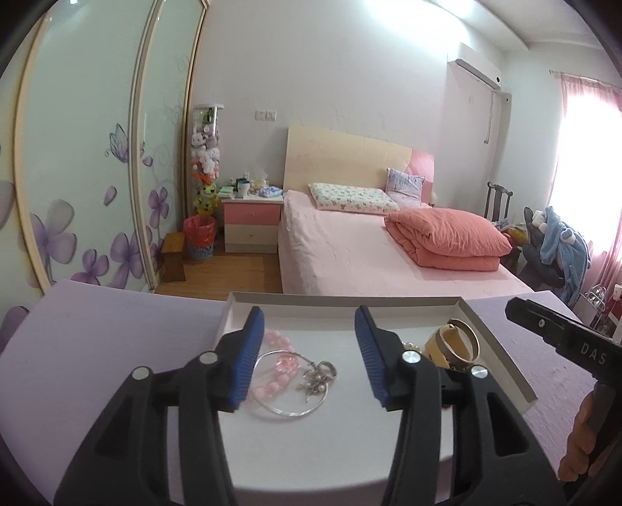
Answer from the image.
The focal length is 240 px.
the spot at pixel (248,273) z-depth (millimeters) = 1610
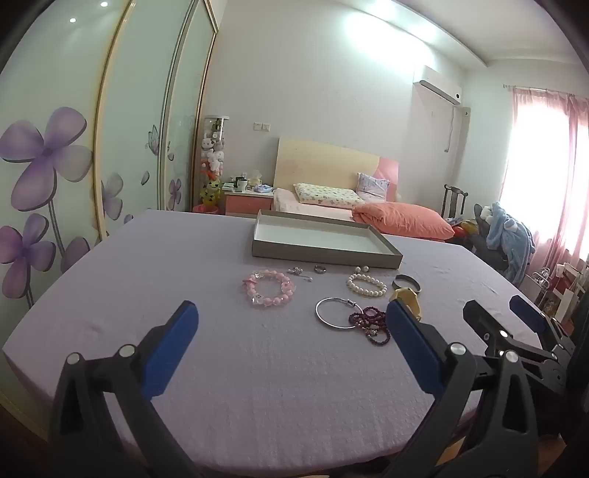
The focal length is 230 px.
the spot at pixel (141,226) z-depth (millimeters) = 458
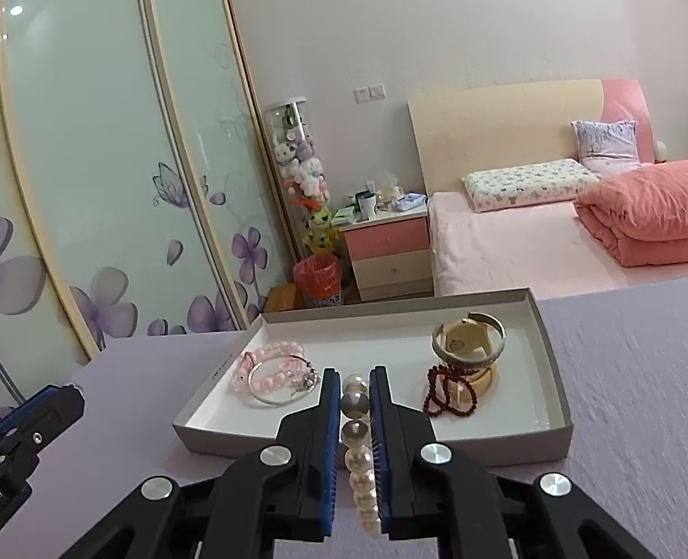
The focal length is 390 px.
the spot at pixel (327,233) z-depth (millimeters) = 2137
